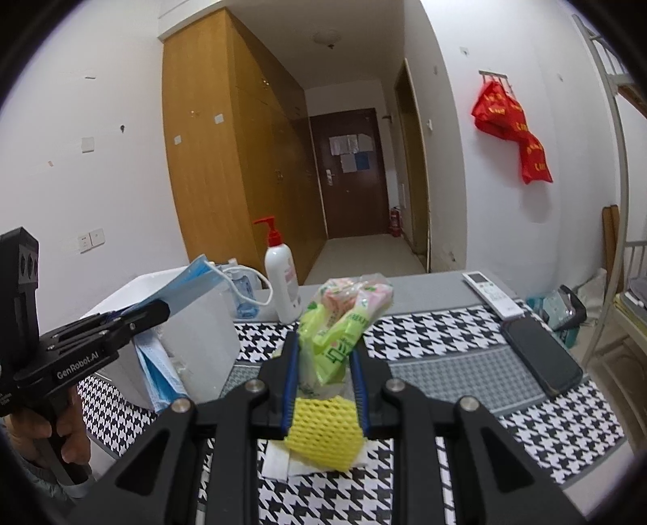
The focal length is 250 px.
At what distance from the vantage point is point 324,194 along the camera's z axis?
3799mm

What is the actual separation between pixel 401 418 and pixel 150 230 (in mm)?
1689

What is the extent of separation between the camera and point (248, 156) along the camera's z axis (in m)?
1.460

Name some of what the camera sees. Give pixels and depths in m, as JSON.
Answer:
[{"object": "desk", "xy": [445, 351], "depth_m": 0.318}, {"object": "green snack bag", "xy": [344, 319], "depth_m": 0.116}]

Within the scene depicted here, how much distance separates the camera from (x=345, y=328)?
0.370ft

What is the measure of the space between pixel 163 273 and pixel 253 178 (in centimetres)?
136.4

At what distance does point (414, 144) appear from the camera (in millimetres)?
2303

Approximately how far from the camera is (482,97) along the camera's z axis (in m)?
0.832

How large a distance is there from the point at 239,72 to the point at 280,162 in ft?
3.153

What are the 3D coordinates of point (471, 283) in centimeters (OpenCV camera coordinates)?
(30.9, 1.8, 45.6)

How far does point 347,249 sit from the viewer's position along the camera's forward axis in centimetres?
342.4

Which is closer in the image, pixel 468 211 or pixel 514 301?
pixel 514 301

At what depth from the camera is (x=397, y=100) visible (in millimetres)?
2173

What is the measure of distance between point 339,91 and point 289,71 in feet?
3.275

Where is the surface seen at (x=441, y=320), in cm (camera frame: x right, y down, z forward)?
(20.4, 7.8, 39.2)

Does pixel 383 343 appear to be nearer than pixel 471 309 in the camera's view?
Yes

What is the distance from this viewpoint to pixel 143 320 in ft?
0.484

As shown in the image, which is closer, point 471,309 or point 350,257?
point 471,309
